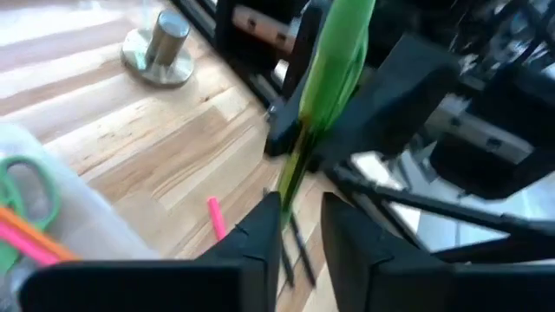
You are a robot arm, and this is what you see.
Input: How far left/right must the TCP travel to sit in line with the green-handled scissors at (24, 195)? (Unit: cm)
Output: 24.6 centimetres left
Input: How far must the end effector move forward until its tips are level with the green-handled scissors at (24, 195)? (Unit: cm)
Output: around 13.2 centimetres
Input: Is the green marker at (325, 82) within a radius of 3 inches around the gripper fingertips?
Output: yep
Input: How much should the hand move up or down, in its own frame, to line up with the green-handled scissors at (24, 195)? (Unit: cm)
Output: 6.4 centimetres down
